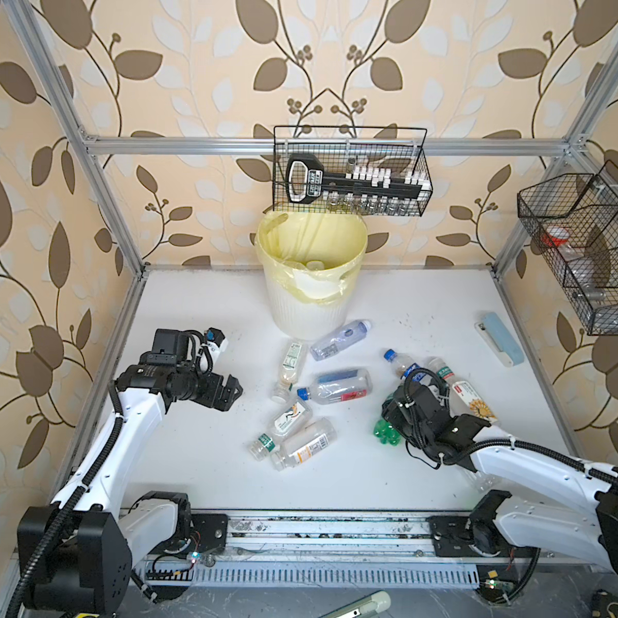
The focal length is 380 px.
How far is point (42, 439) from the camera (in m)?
0.826
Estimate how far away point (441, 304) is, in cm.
113.3
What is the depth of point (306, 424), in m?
0.875
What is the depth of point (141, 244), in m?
1.203
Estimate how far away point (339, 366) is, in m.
1.001
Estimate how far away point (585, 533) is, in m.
0.507
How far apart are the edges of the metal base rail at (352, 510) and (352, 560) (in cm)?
8.6
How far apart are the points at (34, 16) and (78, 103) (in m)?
0.164
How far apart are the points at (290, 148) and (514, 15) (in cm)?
51.1
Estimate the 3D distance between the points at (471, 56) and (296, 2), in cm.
38.0
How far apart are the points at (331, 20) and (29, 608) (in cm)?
101.5
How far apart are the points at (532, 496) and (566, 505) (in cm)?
4.4
